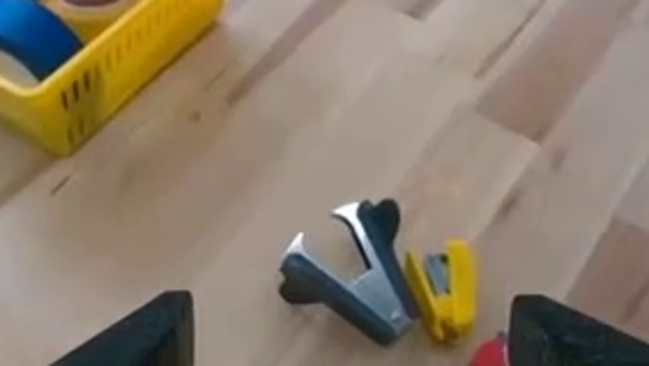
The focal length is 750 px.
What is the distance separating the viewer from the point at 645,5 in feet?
1.44

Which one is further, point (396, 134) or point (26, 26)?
point (396, 134)

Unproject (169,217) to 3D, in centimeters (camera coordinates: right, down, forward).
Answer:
(-6.9, 1.5, 32.6)

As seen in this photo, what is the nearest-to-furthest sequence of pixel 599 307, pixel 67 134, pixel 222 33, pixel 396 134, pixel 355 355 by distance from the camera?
pixel 355 355
pixel 599 307
pixel 67 134
pixel 396 134
pixel 222 33

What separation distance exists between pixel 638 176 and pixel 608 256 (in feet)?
0.17

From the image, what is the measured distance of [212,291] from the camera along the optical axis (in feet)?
1.00

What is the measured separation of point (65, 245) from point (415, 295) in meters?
0.15

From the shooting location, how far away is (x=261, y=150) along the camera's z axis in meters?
0.35

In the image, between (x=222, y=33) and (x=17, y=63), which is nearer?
(x=17, y=63)

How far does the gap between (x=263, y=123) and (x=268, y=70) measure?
37mm

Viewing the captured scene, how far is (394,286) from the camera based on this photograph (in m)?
0.29

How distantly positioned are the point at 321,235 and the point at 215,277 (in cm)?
5.0

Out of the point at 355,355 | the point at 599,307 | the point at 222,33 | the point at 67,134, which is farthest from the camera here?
the point at 222,33

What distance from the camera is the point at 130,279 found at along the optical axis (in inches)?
12.01

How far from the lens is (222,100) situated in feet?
1.22

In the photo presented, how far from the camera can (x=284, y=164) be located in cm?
34.9

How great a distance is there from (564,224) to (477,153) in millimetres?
53

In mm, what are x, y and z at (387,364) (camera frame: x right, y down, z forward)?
(24, 71, 288)

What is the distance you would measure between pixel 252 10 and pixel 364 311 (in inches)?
8.03

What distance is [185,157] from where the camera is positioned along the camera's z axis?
1.144ft

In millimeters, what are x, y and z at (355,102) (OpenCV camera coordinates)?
(15, -40, 377)

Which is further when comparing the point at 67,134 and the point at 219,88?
the point at 219,88

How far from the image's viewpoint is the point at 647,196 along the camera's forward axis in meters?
0.35
